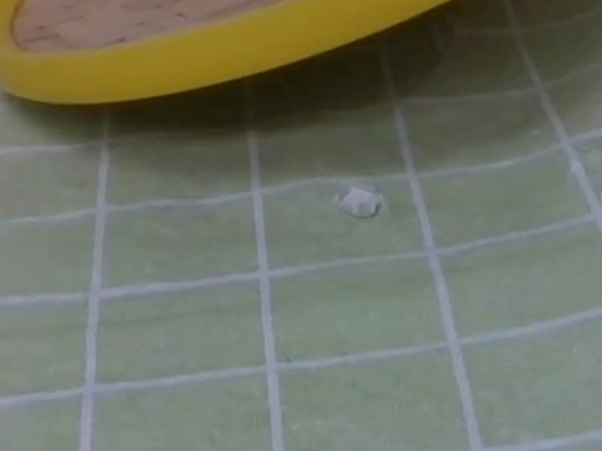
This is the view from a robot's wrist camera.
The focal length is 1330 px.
Operator: depth from camera for point (3, 173)
(A) 72 centimetres
(B) 43 centimetres
Robot: B
Operator: i need the depth for point (286, 53)
(A) 37 centimetres
(B) 18 centimetres
Robot: A
Operator: Quick one: depth of point (6, 309)?
(A) 37 centimetres
(B) 81 centimetres
(C) 177 centimetres
(D) 386 centimetres
Robot: A
Operator: distance from point (6, 309) to point (286, 53)?
(A) 5 centimetres
(B) 10 centimetres
Robot: B
Operator: Find the depth of point (484, 395).
(A) 16 centimetres
(B) 33 centimetres
(C) 23 centimetres
(D) 47 centimetres
Robot: B
Operator: How far into the scene is point (360, 283), counting from the camera?
(A) 37 centimetres
(B) 20 centimetres
(C) 6 centimetres
(D) 11 centimetres
Robot: A
Operator: If you measured straight from point (561, 320) to point (484, 395) with a ruler, what would you get?
Robot: 3 centimetres
